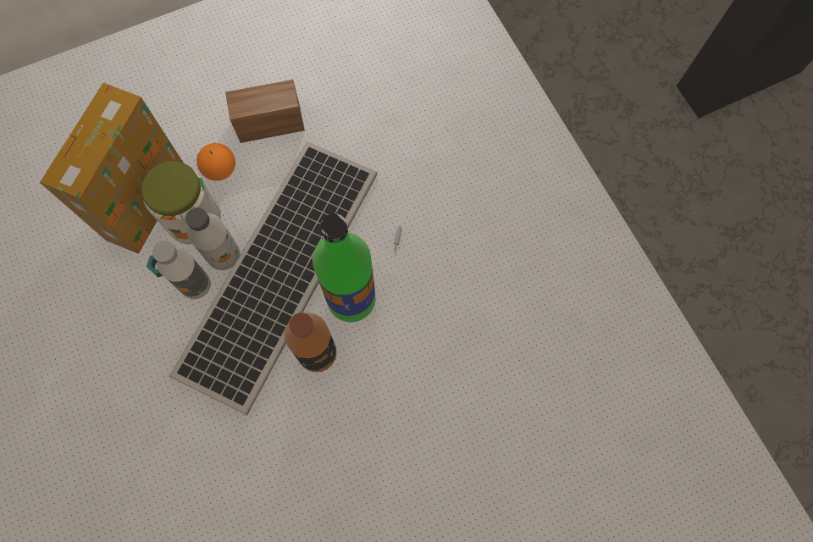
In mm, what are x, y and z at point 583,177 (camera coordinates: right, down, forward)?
(294, -155, 1135)

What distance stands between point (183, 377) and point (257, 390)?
0.370 ft

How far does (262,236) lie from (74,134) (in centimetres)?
30.1

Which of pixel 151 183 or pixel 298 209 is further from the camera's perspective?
pixel 298 209

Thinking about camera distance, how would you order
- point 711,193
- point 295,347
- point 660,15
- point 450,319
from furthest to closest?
point 660,15 → point 711,193 → point 450,319 → point 295,347

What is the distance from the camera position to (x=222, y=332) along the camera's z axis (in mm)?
1029

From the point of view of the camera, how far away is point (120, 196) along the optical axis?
973mm

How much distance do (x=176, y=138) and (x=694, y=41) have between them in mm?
1569

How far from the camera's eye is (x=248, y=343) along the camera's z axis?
102.6 cm

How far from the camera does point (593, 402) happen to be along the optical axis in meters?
1.018

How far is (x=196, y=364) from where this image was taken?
1.014 meters

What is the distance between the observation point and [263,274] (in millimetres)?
1061

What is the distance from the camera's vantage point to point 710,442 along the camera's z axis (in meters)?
1.002

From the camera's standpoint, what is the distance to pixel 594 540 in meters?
0.958

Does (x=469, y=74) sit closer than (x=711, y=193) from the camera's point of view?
Yes

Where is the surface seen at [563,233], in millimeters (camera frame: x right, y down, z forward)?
(253, -61, 1103)

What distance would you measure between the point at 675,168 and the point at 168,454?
150.4cm
